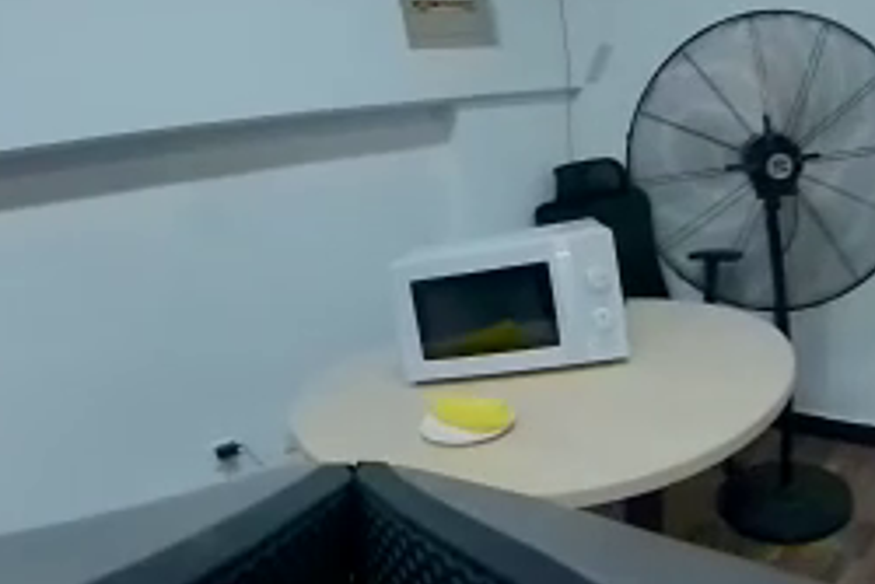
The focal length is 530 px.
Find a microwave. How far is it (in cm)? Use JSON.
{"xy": [519, 302], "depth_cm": 96.8}
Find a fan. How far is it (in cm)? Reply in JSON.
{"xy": [775, 134], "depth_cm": 117.0}
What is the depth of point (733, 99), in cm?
122.5
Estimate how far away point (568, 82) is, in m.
2.204
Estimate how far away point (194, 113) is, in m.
1.577
